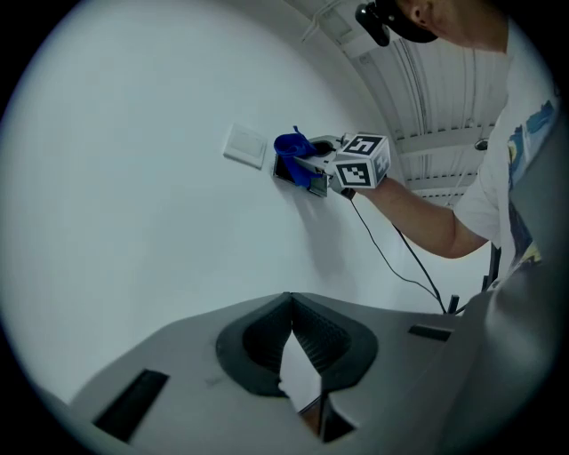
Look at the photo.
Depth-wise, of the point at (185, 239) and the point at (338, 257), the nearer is the point at (185, 239).
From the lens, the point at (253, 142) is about 0.266m away.
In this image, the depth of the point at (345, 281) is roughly 0.502m.
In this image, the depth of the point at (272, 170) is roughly 0.308m.
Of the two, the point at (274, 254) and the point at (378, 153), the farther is the point at (274, 254).
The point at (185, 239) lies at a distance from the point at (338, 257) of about 0.466m.
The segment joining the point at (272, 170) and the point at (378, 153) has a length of 0.225m.
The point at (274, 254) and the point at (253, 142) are 0.259m apart.
